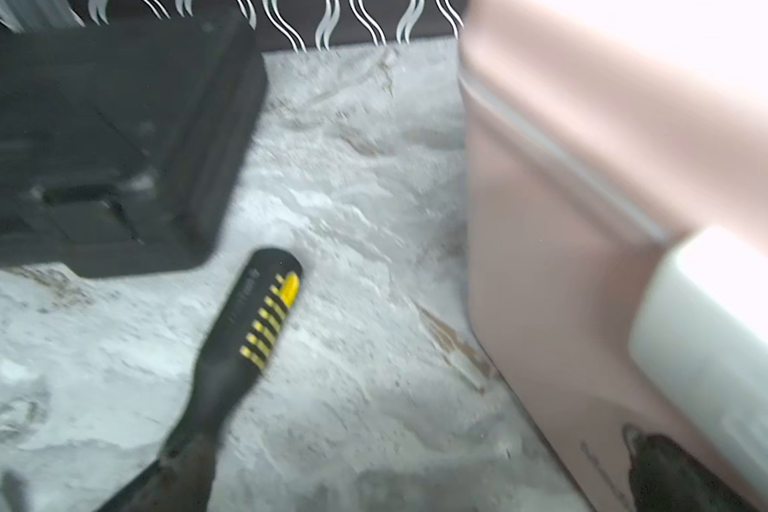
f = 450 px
Prompt: From the wrist cam's point of view, where is the black case at <62, 143> relative to the gripper's aim, horizontally and vertically? (in cm) Format: JSON Use signs: + is right and down.
Response: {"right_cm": -18.2, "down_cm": -1.6}

Prompt: how far till the fingertips are even with the black case at <62, 143>
(in cm) Format: JSON
Response: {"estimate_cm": 15.1}

